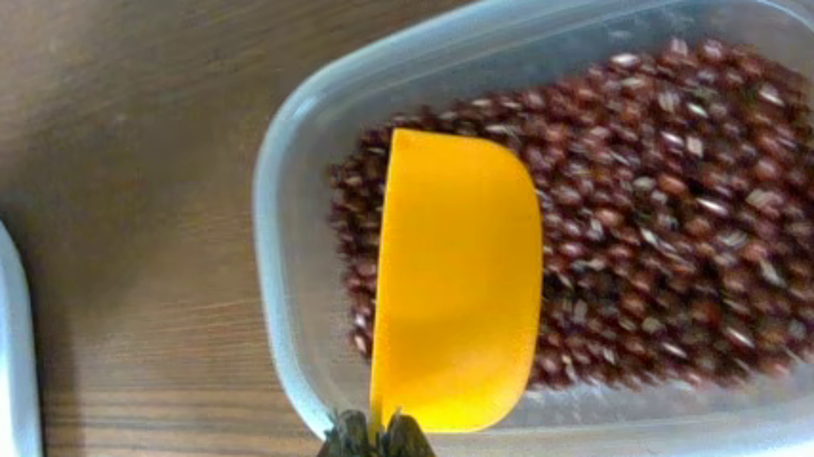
Q: How far is the bright yellow scoop from where the picture was taken? Give it in centimeters. Tell me briefly.
A: Somewhere near 11.1cm.
